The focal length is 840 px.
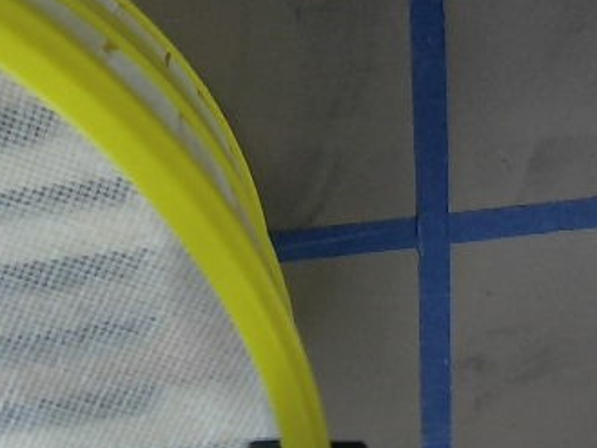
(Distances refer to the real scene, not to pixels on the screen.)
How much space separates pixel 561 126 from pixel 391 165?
0.052 meters

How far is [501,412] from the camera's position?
28.1 cm

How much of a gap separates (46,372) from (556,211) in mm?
162

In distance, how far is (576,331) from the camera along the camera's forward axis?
10.79 inches

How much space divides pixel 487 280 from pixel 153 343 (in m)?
0.133

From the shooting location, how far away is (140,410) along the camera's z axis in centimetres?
16.8

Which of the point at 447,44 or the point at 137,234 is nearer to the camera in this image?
the point at 137,234

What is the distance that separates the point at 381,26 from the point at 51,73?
141 mm

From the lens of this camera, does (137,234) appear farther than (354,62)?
No

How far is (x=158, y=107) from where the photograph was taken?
0.399 ft

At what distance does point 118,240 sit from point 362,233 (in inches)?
4.39

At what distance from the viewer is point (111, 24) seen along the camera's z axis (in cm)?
13.8

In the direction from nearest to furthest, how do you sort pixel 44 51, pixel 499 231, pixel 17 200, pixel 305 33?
pixel 44 51 → pixel 17 200 → pixel 305 33 → pixel 499 231

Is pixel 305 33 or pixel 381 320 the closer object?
pixel 305 33

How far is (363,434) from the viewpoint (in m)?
0.277

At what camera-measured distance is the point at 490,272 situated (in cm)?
26.3

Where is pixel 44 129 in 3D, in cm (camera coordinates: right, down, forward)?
(-4.5, -1.7, 14.5)

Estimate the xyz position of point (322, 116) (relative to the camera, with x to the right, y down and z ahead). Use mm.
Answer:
(7, -31, 240)

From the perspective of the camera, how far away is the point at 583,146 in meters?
0.253

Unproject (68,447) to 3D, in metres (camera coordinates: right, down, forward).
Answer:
(-0.047, 0.045, 0.170)

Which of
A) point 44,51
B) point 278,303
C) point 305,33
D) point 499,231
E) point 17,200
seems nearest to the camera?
point 44,51

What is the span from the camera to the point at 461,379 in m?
0.275

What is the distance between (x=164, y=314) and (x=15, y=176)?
0.038 meters
